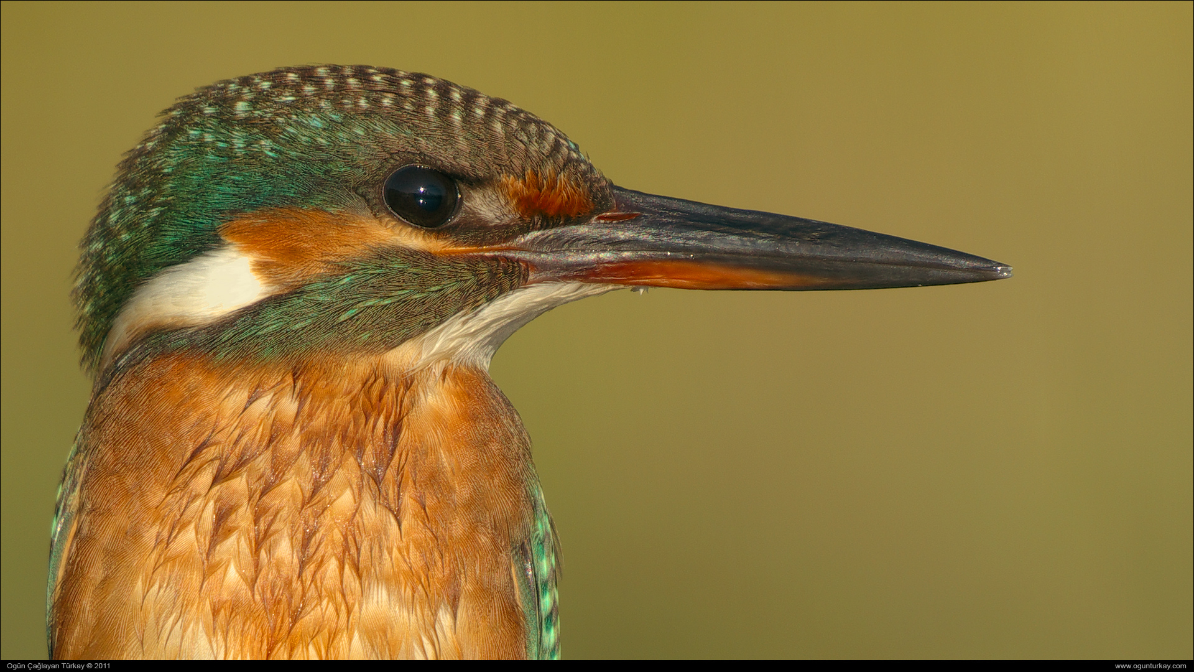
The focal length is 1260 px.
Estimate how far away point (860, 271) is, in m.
0.12
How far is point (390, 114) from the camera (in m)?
0.11
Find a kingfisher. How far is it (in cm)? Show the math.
Location: (362, 366)
Opposite edges: (54, 546), (985, 259)
Apparent size = sqrt((985 - 54)**2 + (546 - 259)**2) = 974 px
True size ~ 8.3 cm
Distance = focal length * true size / apparent size = 1260 * 8.3 / 974 = 10.7 cm
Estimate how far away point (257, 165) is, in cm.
10.4
